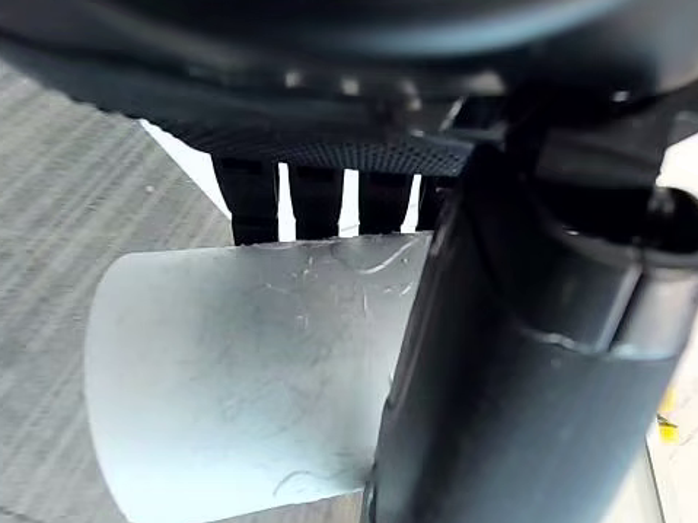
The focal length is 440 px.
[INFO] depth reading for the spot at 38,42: 0.055 m
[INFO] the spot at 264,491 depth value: 0.097 m
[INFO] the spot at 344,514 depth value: 1.058 m
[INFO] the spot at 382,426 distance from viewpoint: 0.081 m
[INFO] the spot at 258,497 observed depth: 0.098 m
